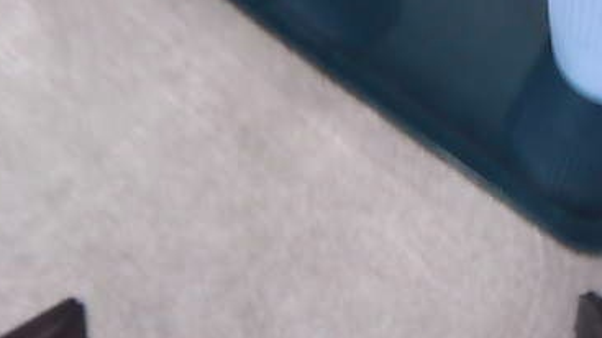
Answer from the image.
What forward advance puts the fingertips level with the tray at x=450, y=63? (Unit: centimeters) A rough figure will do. The tray at x=450, y=63 is 19 cm ahead.
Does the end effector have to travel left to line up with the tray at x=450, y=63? No.
